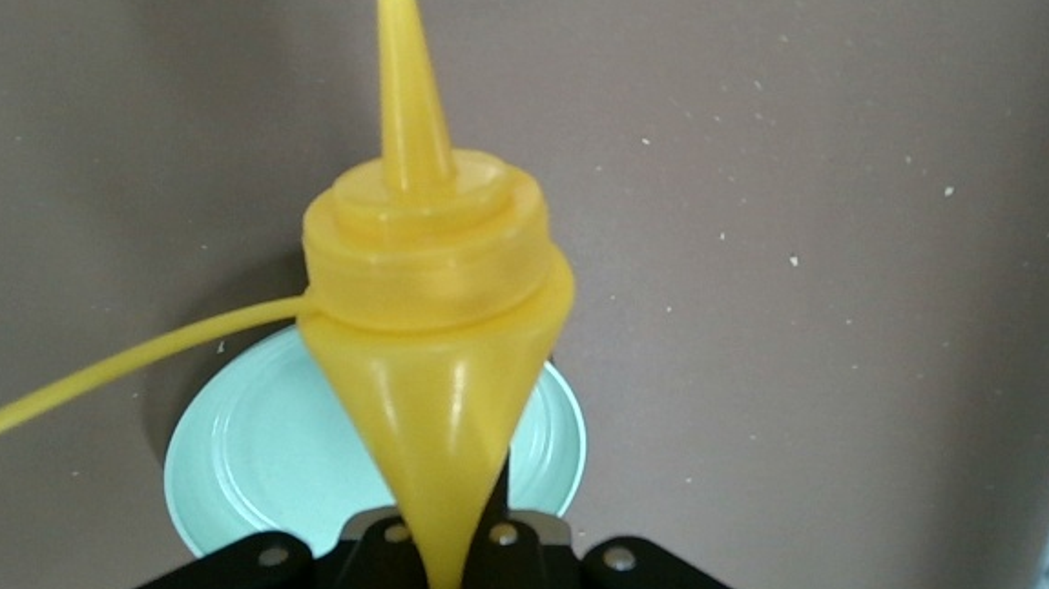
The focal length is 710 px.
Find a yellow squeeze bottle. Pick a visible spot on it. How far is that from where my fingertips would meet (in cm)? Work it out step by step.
Where the fingertips would meet: at (472, 482), depth ≈ 16.4 cm
Yellow squeeze bottle: at (438, 294), depth ≈ 9.5 cm
Forward = object depth - fingertip depth = 9.5 - 16.4 = -6.9 cm
Right of the fingertips ≈ 0.0 cm
Down from the fingertips ≈ -5.1 cm
Total distance = √(forward² + right² + down²) = √((-6.9)² + 0.0² + (-5.1)²) = 8.6 cm
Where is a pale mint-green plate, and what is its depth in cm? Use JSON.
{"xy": [265, 454], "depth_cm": 34.2}
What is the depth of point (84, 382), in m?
0.305
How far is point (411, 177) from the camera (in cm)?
10.4
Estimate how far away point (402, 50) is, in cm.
24.5
